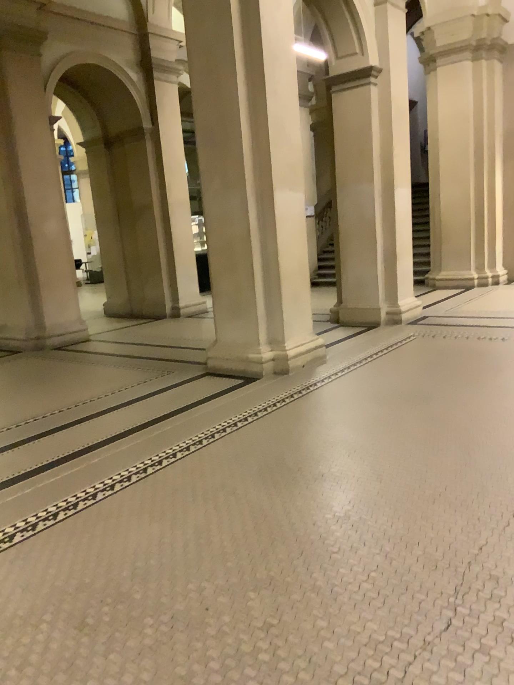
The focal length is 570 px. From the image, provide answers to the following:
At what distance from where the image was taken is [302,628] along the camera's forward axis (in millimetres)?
1991

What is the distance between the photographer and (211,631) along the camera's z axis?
2.02m

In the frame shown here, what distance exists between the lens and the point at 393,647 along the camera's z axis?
1868mm

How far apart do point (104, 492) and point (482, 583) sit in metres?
2.03

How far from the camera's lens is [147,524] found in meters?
2.82

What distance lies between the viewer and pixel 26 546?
8.90 ft

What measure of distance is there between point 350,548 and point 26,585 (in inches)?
54.0

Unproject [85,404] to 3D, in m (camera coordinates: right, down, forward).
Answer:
(-1.49, 0.60, 4.98)

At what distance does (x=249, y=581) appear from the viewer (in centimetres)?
229

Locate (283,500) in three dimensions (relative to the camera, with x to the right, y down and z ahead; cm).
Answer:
(14, 85, 294)

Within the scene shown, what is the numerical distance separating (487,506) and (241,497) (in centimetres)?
122

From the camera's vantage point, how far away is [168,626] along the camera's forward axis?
2066 mm

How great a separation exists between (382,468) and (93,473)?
1.74 m

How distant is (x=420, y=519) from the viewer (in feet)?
8.65

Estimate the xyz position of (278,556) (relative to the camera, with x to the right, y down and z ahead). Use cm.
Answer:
(10, 95, 244)

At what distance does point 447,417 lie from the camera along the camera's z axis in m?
3.94
